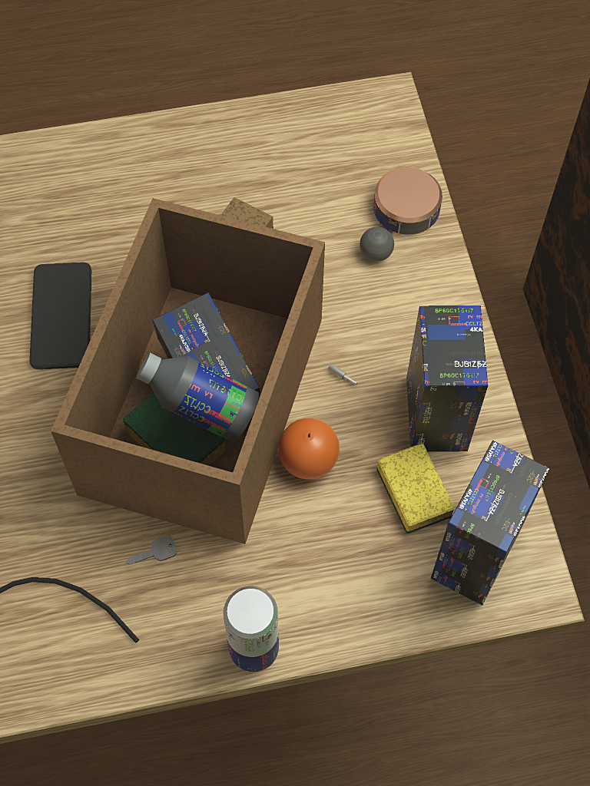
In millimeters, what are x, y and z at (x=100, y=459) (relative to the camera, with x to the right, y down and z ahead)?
(-201, 68, 1267)

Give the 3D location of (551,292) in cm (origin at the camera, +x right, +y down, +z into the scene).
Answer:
(44.4, -17.5, 212.8)

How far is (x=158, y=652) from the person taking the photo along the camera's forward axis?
1309mm

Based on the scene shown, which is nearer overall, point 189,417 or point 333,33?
point 189,417

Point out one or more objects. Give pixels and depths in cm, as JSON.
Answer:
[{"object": "bottle", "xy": [200, 394], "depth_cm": 125.7}, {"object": "can", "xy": [407, 200], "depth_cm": 153.4}]

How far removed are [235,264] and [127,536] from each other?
1.093 feet

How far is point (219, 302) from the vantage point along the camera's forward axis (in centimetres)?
150.3

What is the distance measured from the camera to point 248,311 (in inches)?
58.96

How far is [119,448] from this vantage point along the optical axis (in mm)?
1231

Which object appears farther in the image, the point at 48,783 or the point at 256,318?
the point at 48,783

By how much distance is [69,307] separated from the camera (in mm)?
1493

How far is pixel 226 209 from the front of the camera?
1519 millimetres

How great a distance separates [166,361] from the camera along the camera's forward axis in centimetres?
126.9

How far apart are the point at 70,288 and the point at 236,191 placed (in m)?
0.251

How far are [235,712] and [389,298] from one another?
78.2cm

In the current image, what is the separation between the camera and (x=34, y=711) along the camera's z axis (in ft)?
4.200

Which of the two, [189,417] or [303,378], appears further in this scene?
[303,378]

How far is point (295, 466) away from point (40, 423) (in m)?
0.309
